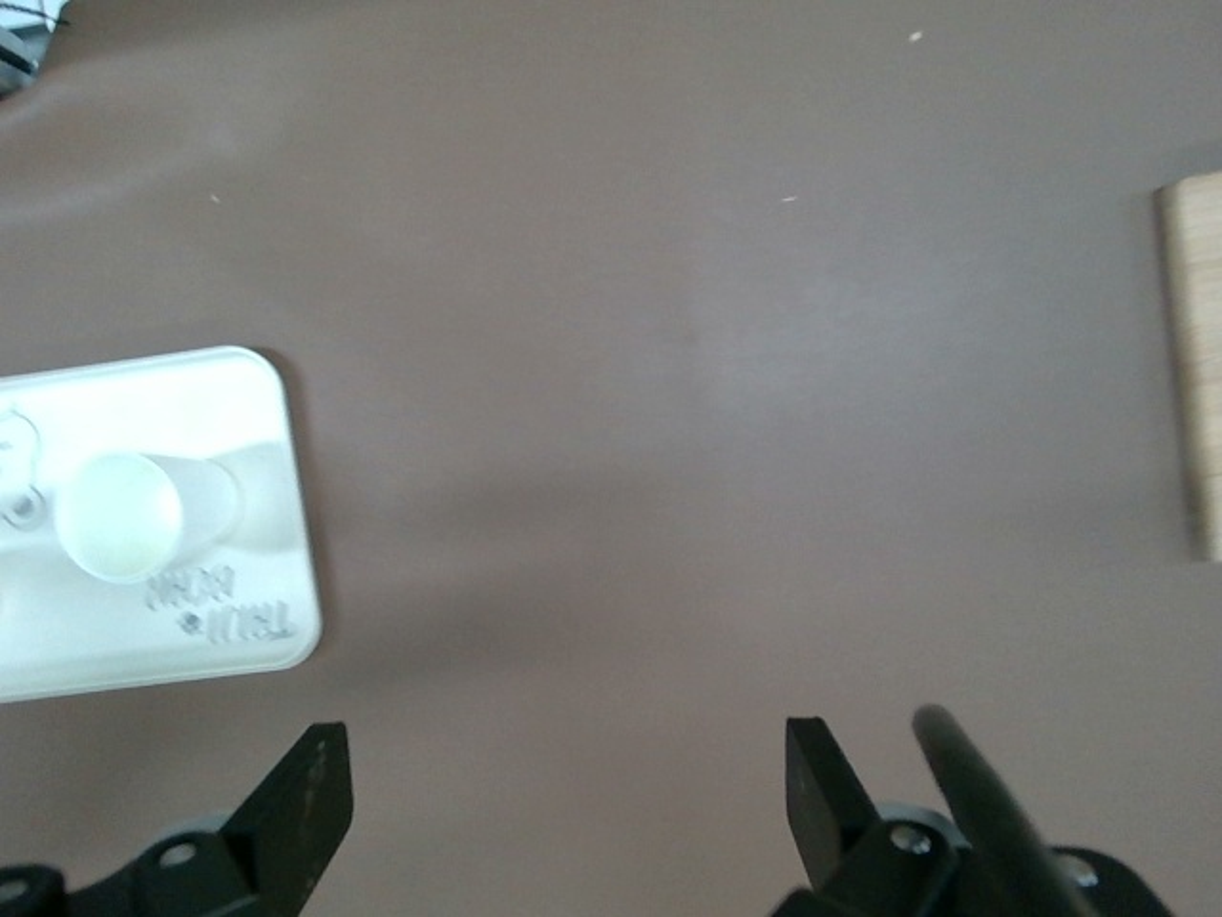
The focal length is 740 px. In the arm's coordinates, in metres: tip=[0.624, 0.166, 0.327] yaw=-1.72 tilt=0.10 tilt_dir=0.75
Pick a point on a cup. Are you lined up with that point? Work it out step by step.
Cup: at (134, 514)
Spot straight below the gripper: (635, 525)
Error right in the image ≈ -0.303 m
Error up in the image ≈ 0.015 m
Image right, in the arm's axes = (cos(yaw), sin(yaw)) = (cos(-1.72), sin(-1.72)) = (-0.149, -0.989)
Image up, in the arm's axes = (-sin(yaw), cos(yaw)) = (0.989, -0.149)
Move = error right * image right + error up * image up = -0.303 * (-0.149, -0.989) + 0.015 * (0.989, -0.149) = (0.060, 0.297) m
Target = tip + move = (0.624, 0.166) + (0.060, 0.297) = (0.684, 0.463) m
Length of the move = sqrt(0.060^2 + 0.297^2) = 0.303 m
Lined up (within 0.02 m)? 0.303 >= 0.02, so no
